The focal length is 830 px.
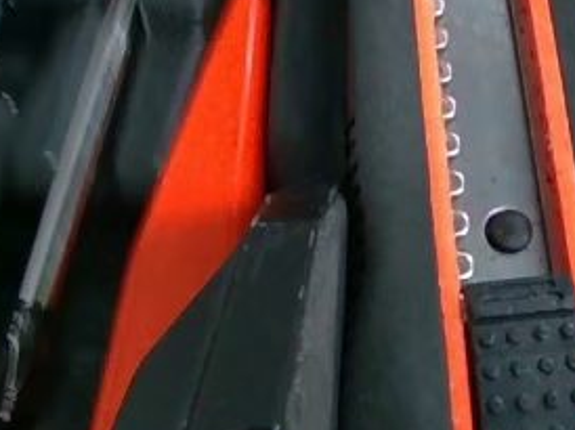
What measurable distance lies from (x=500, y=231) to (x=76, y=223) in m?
0.054

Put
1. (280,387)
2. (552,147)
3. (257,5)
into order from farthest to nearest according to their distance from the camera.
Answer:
(257,5)
(552,147)
(280,387)

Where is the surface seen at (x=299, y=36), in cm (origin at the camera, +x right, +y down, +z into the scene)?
(0.2, -2.4, 11.0)

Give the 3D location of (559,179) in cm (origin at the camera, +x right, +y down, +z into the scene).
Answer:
(3.0, -0.4, 9.0)

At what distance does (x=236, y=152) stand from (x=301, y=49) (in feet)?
0.055

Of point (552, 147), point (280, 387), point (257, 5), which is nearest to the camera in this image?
point (280, 387)

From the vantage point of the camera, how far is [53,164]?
0.112m

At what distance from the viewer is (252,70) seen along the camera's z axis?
0.109 m

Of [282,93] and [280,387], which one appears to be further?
[282,93]

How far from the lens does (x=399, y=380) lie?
0.270 ft

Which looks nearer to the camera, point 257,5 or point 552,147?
point 552,147

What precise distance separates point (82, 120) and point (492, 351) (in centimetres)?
6.1

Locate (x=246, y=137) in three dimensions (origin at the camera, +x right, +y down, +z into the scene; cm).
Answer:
(-0.5, -1.0, 10.5)

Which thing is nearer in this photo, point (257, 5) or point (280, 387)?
point (280, 387)

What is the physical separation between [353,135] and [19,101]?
1.80 inches

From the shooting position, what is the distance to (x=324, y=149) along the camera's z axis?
0.102 m

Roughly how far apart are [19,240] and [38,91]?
0.065ft

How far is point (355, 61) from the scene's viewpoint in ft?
0.344

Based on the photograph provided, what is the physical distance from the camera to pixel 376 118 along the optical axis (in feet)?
0.326

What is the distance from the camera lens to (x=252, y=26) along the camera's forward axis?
0.112 m

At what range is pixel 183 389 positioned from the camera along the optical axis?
68 mm

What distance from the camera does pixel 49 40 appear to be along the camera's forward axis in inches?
4.62
